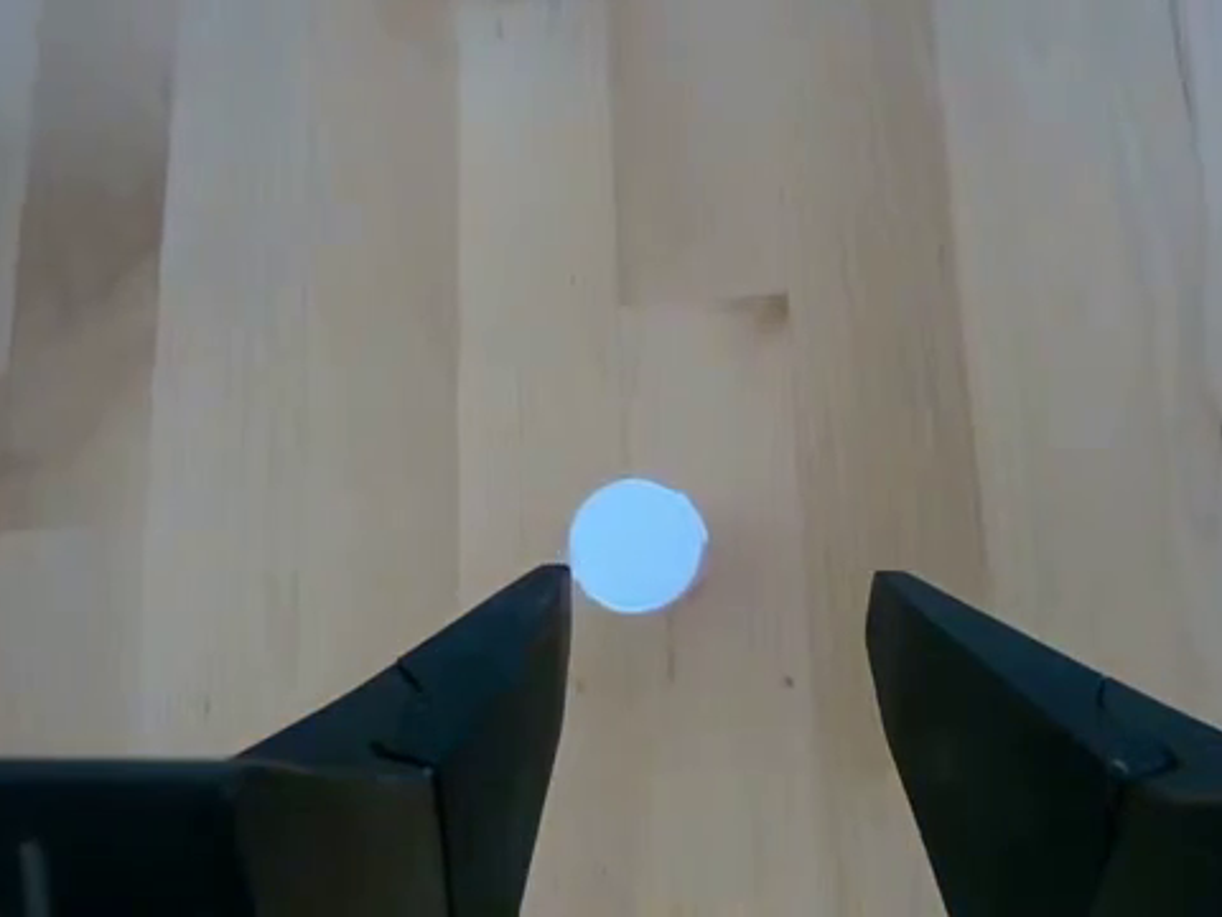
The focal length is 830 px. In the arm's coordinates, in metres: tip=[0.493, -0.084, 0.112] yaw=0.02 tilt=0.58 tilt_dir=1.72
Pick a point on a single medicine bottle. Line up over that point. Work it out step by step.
Single medicine bottle: pixel (640, 546)
Going straight down, the gripper lands at: (725, 632)
Error right in the picture ≈ -0.017 m
Error up in the picture ≈ 0.015 m
Picture right, in the arm's axes = (cos(yaw), sin(yaw)) = (cos(0.02), sin(0.02)) = (1.000, 0.020)
Picture up, in the arm's axes = (-sin(yaw), cos(yaw)) = (-0.020, 1.000)
Move = error right * picture right + error up * picture up = -0.017 * (1.000, 0.020) + 0.015 * (-0.020, 1.000) = (-0.017, 0.015) m
New position = tip + move = (0.493, -0.084) + (-0.017, 0.015) = (0.476, -0.069) m
Length of the move = sqrt((-0.017)^2 + 0.015^2) = 0.023 m
Lined up before moving (within 0.02 m)? 0.023 >= 0.02, so no
